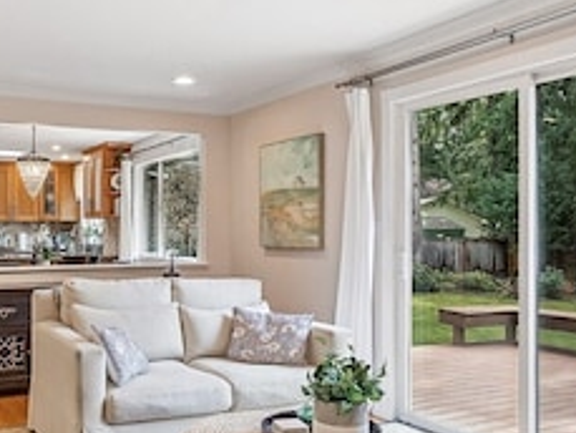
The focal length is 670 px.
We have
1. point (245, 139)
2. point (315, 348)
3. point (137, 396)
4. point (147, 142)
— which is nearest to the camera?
point (137, 396)

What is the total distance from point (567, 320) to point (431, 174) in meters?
1.19

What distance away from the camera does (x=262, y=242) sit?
5437mm

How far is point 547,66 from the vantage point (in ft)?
11.5

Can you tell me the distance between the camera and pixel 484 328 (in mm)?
3946

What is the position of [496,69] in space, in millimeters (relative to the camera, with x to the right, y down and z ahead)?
(1071, -771, 3698)

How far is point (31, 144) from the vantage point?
721cm

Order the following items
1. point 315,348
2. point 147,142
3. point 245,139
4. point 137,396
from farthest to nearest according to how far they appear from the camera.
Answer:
1. point 147,142
2. point 245,139
3. point 315,348
4. point 137,396

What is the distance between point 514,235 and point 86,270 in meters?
3.44

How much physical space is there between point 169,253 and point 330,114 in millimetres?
2900

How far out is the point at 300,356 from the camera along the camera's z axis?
3803 millimetres

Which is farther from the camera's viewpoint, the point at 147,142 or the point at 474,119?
the point at 147,142

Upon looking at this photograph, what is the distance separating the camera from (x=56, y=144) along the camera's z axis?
7477 millimetres

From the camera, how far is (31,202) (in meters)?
8.00

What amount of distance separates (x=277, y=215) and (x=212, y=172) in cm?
95

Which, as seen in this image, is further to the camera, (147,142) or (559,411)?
(147,142)

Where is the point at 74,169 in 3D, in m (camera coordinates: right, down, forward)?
(-2.76, -0.59, 8.24)

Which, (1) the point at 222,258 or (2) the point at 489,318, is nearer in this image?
(2) the point at 489,318

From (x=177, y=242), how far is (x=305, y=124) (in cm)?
233

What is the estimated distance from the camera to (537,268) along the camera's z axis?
362 centimetres

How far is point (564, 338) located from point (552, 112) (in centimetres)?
115

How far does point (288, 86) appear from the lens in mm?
5210

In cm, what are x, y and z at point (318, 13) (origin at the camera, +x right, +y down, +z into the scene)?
(14, -107, 361)
